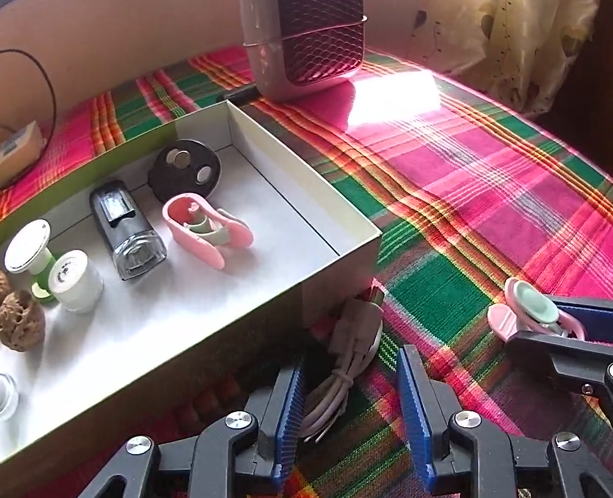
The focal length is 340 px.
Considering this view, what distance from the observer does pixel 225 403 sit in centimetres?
11.7

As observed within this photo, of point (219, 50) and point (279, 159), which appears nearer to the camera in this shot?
point (279, 159)

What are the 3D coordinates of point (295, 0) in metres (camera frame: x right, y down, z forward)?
(-0.015, -0.186, 0.204)

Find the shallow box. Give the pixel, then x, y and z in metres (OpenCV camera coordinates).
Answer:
[339,275], at (0.012, 0.010, 0.122)

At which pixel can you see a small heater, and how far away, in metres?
(304, 38), 0.229 metres

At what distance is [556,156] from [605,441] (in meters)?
0.234

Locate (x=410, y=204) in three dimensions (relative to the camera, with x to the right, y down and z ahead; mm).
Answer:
(58, -26, 182)

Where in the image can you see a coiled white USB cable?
(344,362)

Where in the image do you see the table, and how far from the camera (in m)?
[488, 181], 0.196 m

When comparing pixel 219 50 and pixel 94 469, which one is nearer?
pixel 94 469

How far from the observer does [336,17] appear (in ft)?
0.761

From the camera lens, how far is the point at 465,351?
0.405 feet

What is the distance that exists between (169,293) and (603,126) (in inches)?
34.42

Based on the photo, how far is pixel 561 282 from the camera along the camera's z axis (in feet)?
0.468

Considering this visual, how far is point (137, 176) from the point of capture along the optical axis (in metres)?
0.192

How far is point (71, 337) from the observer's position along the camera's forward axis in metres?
0.134

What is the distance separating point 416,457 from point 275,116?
251mm

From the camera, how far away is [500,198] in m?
0.185

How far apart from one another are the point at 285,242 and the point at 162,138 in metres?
0.106

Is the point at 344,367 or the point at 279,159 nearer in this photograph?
the point at 344,367

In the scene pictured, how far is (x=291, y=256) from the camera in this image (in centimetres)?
16.0
